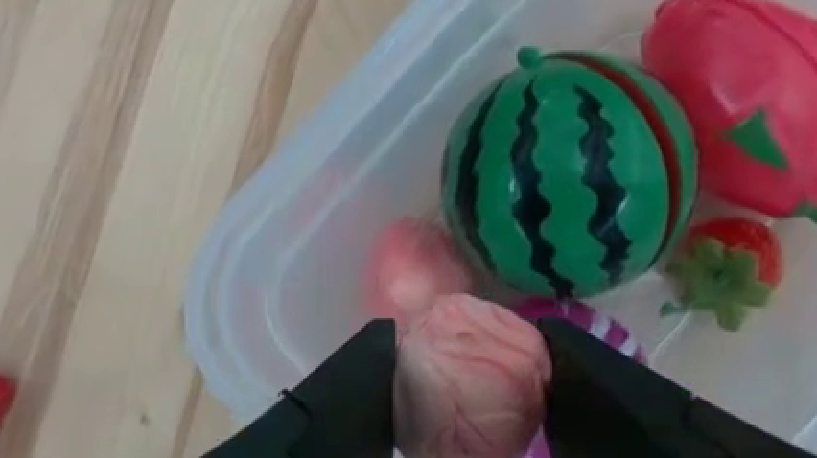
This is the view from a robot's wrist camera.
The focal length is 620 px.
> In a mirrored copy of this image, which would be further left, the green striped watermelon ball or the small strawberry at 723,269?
The small strawberry.
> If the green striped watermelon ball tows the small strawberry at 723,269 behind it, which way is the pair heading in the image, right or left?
Left.
